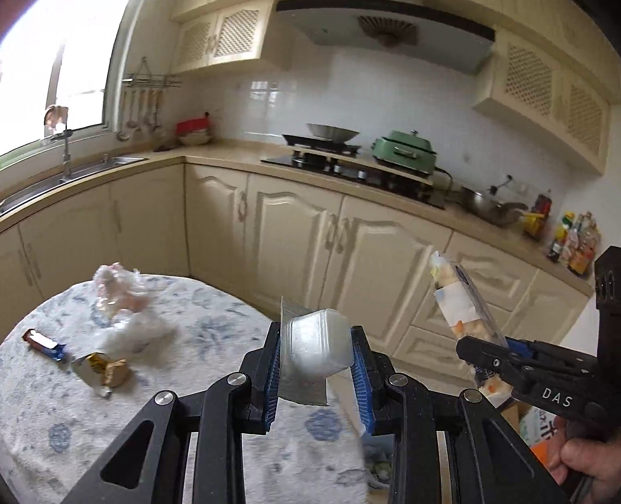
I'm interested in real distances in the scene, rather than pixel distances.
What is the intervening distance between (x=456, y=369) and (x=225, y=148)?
164.6cm

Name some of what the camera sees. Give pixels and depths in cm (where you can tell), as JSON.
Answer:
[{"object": "bench", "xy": [40, 410]}, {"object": "cup", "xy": [318, 343], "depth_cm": 10.3}]

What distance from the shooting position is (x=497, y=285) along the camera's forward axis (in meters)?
0.786

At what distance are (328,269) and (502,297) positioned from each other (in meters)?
0.751

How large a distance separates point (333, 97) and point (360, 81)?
170mm

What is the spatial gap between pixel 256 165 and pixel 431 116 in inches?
35.13

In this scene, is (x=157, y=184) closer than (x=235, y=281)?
Yes

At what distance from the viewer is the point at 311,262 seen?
1.046 meters

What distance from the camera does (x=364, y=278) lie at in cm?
99.1

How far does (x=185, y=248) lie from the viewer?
1.130 metres

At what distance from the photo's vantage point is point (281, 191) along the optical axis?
95.5 cm

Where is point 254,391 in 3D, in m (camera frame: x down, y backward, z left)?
(0.044, -0.070, 0.018)

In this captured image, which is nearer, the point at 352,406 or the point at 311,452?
the point at 311,452

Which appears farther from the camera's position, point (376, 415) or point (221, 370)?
point (221, 370)

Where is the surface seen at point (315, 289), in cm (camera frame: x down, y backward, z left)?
(16.4, -109.7, -2.1)

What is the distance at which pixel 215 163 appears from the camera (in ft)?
3.200

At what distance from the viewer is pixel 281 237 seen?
1045 millimetres

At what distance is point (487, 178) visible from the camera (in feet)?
3.429
